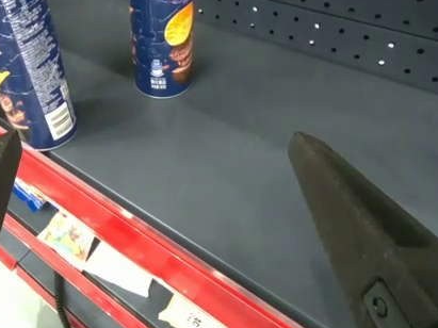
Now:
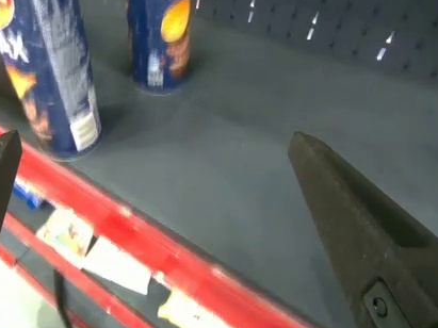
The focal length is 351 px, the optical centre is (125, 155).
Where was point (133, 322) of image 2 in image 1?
[134, 324]
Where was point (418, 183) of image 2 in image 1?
[419, 188]
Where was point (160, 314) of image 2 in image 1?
[161, 317]
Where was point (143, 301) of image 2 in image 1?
[144, 304]
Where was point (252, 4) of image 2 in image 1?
[254, 9]
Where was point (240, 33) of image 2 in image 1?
[243, 37]
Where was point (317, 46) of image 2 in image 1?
[319, 50]
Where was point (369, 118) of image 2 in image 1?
[371, 123]
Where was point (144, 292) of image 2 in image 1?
[145, 294]
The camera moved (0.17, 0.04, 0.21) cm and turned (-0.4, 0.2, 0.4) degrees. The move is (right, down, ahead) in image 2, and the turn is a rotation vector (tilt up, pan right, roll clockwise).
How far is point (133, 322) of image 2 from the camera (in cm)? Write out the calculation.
Same point in image 1: (134, 324)
Lens distortion: small
With the camera's turn undone = (134, 324) rotated by (0.4, -0.2, -0.4) degrees = (134, 321)
Parallax in x = 134 - 133 = 1 px, too small to triangulate
Depth ~ 63.4 cm
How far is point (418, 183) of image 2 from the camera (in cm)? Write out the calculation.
Same point in image 1: (419, 188)
Lens distortion: small
With the camera's turn undone = (419, 188) rotated by (0.4, -0.2, -0.4) degrees = (417, 183)
Parallax in x = 417 - 418 = -1 px, too small to triangulate
Depth ~ 30.0 cm
